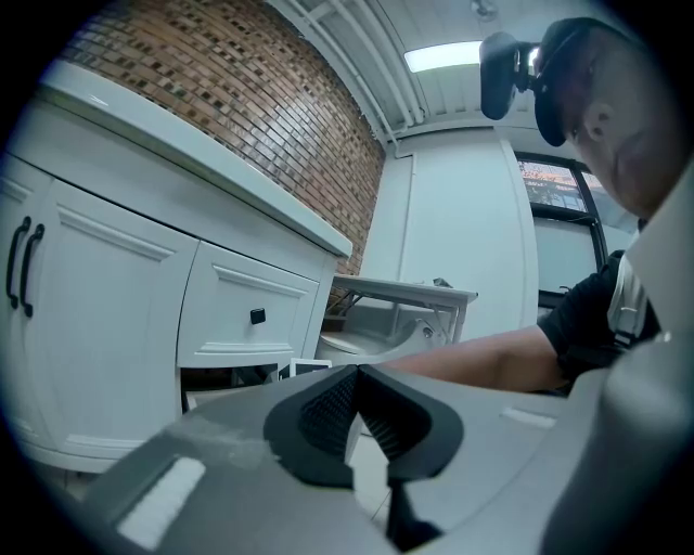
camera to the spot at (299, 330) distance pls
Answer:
39.6 centimeters.
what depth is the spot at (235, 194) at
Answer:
23.7 centimeters.
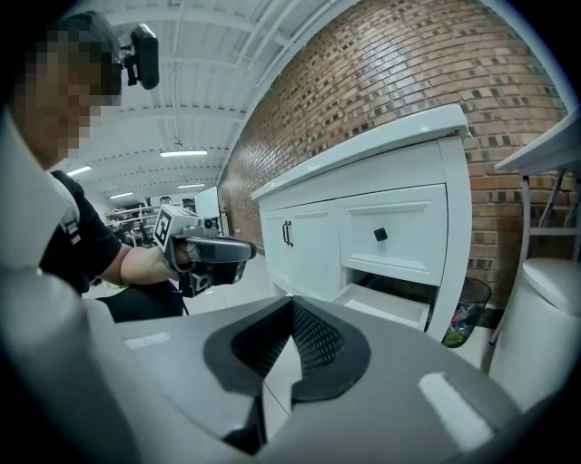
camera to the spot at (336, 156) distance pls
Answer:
34.2 centimeters.
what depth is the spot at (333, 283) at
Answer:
47.8 centimeters.
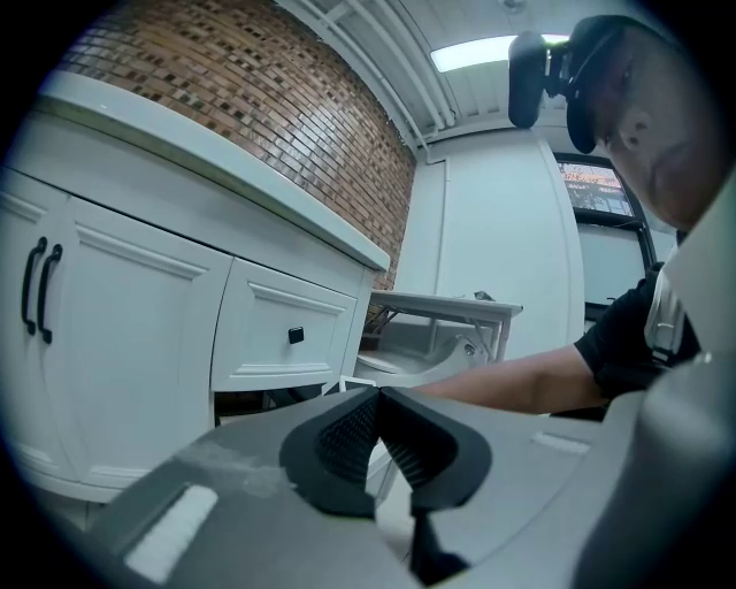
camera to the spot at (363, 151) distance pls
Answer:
98.8 centimeters.
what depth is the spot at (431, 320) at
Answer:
112.2 centimeters.
